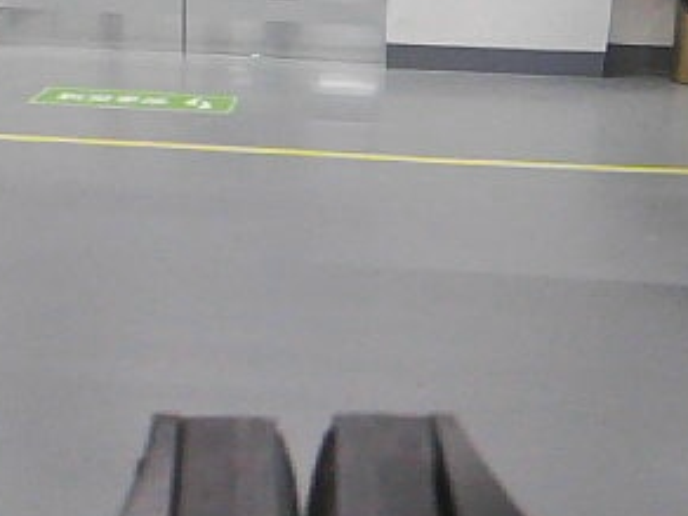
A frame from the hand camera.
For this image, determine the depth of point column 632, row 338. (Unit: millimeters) Around 2494 millimeters.
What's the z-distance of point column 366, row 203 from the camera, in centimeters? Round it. Approximately 325 centimeters.
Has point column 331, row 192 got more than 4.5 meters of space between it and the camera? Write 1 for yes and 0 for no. 0
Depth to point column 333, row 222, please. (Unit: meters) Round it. It's about 3.09 meters away.
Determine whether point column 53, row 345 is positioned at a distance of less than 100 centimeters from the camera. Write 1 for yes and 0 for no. 0
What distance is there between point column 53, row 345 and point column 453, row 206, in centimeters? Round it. ~134 centimeters
